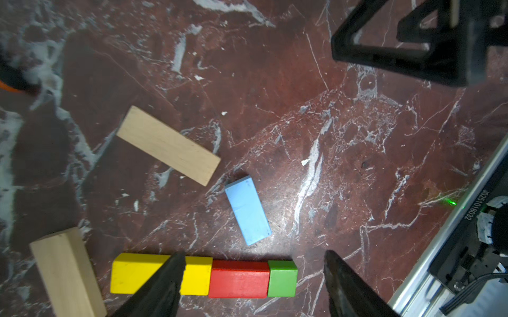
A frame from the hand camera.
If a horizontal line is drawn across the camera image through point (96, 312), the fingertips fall above it.
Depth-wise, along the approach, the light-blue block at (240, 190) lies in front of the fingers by 82 mm.
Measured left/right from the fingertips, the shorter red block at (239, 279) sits 15 mm to the left.
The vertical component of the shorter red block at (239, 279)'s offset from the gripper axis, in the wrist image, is 98 mm down.
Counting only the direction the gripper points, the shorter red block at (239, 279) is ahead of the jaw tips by 48 mm.
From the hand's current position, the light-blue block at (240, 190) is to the left.
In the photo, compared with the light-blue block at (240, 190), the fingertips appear lower.
